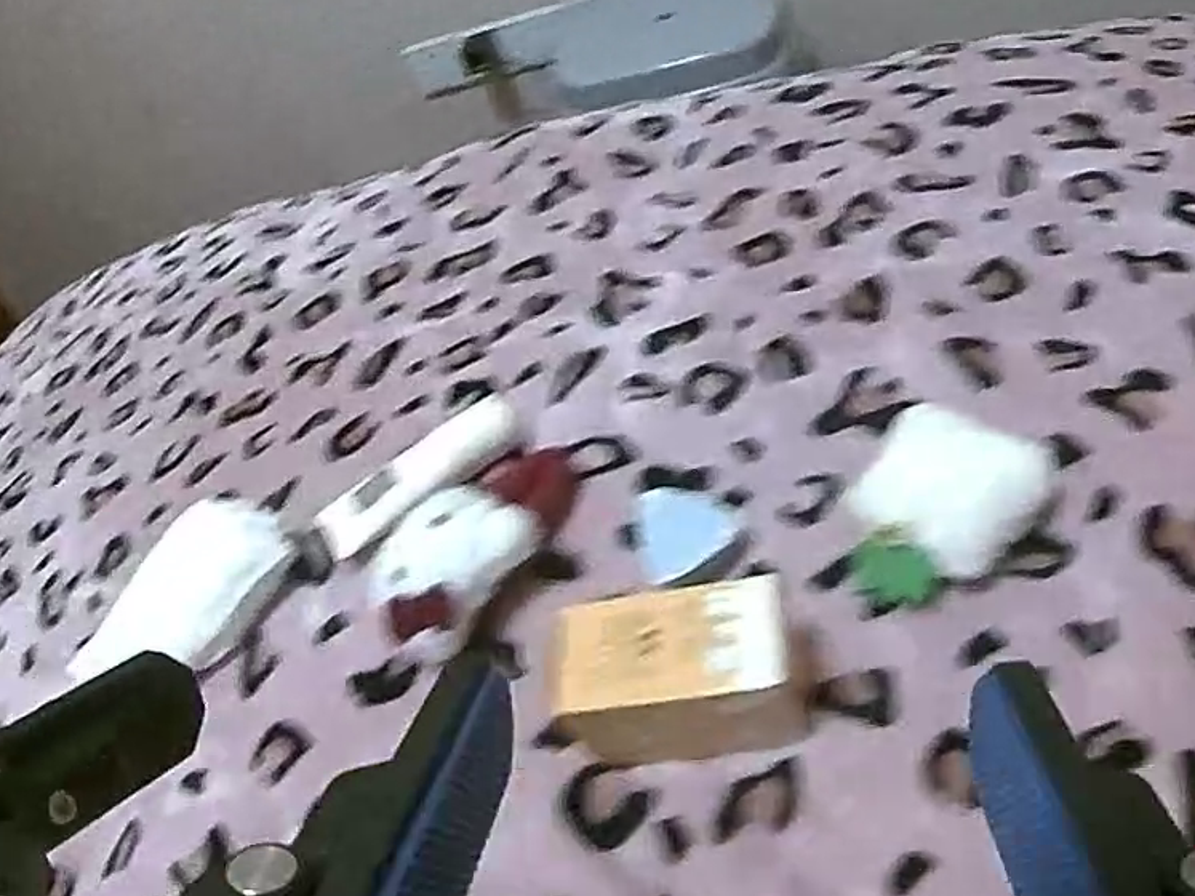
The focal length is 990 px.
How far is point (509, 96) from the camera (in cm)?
137.3
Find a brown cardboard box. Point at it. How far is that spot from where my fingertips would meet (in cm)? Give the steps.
Where the fingertips would meet: at (742, 688), depth ≈ 12.9 cm
Brown cardboard box: at (679, 669), depth ≈ 32.3 cm
Ahead = object depth − fingertip depth = 32.3 − 12.9 = 19.4 cm
Right of the fingertips ≈ -1.9 cm
Down from the fingertips ≈ 4.8 cm
Straight-line distance = √(ahead² + right² + down²) = √(19.4² + (-1.9)² + 4.8²) = 20.1 cm
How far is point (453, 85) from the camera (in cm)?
134.1
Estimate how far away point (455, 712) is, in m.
0.105
